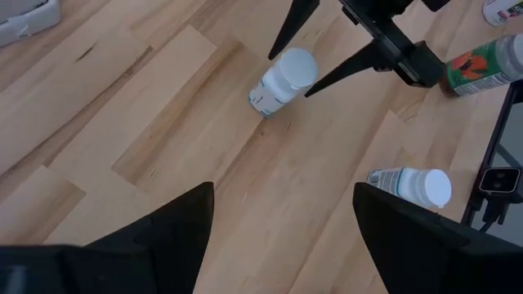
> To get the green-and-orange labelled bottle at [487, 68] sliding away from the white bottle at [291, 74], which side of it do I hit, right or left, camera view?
left
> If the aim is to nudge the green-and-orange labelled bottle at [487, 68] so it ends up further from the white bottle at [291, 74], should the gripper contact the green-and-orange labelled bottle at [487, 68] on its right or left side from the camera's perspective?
left
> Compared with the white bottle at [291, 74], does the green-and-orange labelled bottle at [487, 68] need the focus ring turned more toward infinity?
yes
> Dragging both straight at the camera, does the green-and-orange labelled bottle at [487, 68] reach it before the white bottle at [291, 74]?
no
